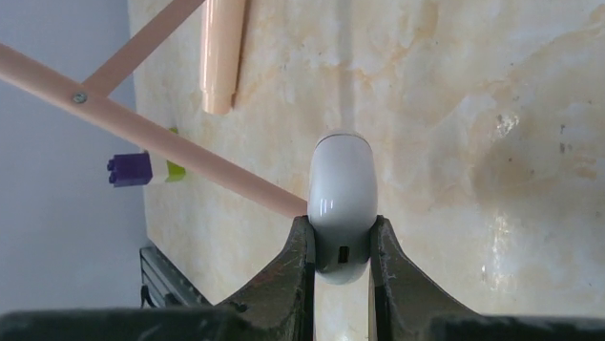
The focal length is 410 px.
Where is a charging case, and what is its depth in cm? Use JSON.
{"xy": [341, 191], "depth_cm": 12.8}
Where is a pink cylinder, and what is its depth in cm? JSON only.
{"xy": [222, 43], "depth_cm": 34.0}
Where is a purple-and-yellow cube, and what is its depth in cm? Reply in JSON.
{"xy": [140, 169], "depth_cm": 49.8}
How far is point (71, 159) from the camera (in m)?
0.72
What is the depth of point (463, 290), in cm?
19.5
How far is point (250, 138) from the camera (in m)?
0.36
